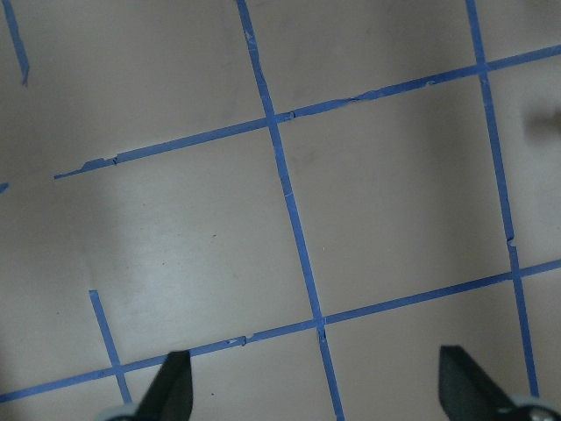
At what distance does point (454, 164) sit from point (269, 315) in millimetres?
274

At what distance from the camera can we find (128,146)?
0.447 metres

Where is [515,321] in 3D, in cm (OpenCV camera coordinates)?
(27.6, 13.6, 48.4)

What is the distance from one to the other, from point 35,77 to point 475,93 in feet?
1.575

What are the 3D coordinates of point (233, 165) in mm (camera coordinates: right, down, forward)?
(-58, -47, 452)

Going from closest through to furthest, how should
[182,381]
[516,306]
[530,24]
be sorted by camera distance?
[182,381]
[530,24]
[516,306]

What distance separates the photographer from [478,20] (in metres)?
0.437

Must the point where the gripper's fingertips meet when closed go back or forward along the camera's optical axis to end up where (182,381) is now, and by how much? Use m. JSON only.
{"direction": "back", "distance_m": 0.027}

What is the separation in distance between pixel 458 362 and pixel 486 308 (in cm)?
40.2

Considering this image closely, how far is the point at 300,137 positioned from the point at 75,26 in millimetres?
266

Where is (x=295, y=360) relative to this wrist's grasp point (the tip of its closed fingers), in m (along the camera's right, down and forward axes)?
(0.001, 0.122, 0.325)

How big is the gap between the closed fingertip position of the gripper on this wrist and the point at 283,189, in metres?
0.309

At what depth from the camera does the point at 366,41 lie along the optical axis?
0.438 metres

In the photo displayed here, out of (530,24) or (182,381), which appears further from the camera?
(530,24)

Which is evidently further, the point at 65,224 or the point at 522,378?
the point at 522,378

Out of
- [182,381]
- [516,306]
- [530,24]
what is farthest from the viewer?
[516,306]

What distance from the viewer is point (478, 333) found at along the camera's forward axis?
48.5 cm

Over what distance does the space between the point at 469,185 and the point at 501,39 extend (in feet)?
0.533

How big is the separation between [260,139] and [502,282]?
329 mm

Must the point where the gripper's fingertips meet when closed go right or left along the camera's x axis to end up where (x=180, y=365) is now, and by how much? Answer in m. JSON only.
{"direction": "left", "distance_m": 0.045}

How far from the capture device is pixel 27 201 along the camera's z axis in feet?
1.485

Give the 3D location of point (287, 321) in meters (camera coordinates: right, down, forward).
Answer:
(0.003, 0.134, 0.478)

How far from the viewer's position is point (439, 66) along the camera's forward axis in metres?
0.443

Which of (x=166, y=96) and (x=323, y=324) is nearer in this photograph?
(x=166, y=96)

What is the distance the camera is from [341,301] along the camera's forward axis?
0.476m

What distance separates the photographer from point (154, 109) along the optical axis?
1.451 ft

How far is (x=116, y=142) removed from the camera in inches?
17.57
